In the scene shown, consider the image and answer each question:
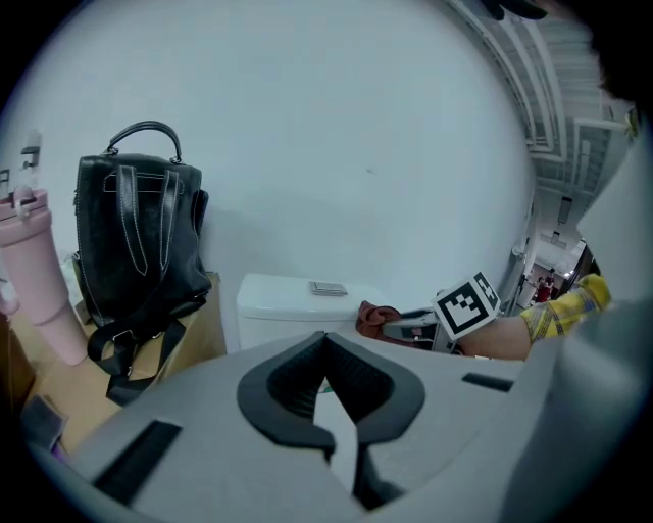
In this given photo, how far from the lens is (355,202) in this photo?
449 millimetres

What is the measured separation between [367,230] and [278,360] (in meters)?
0.477

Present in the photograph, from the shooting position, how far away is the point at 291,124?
0.323 metres

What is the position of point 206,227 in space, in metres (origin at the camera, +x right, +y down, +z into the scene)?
(-0.328, -0.089, 0.355)

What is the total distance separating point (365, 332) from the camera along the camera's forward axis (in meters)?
0.286

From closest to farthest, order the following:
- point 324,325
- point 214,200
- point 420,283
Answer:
point 324,325, point 214,200, point 420,283

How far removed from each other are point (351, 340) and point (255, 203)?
1.324 ft

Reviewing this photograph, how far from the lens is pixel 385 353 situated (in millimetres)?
73

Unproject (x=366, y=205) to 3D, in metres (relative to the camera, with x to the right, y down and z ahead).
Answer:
(0.127, -0.171, 0.463)

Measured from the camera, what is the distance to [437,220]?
1.871 feet

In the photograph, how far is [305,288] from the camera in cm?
33.8

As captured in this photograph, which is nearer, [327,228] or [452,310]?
[452,310]

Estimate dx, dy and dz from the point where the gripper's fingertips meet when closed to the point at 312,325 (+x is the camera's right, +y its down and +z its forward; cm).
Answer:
(-3.5, 7.6, 18.0)

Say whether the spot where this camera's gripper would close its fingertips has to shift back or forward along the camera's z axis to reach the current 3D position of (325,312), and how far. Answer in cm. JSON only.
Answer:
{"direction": "forward", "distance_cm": 18.0}

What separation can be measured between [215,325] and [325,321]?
1.186 ft

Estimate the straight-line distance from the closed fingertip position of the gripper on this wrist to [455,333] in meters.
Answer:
0.169

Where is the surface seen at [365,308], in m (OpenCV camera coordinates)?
(0.078, 0.098, 0.295)

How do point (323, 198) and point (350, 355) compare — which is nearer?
point (350, 355)

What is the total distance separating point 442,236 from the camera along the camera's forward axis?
612mm

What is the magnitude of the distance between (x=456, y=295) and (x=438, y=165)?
0.606 metres

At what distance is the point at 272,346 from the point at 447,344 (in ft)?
0.735

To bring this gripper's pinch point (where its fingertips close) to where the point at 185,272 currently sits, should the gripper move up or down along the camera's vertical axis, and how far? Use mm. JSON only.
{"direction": "up", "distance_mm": 29}

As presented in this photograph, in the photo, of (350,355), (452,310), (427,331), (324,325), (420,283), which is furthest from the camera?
(420,283)

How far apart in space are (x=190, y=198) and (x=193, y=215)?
38 mm

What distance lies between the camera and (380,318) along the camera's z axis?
0.897 feet

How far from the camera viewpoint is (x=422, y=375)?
2.06 inches

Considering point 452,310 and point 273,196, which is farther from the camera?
point 273,196
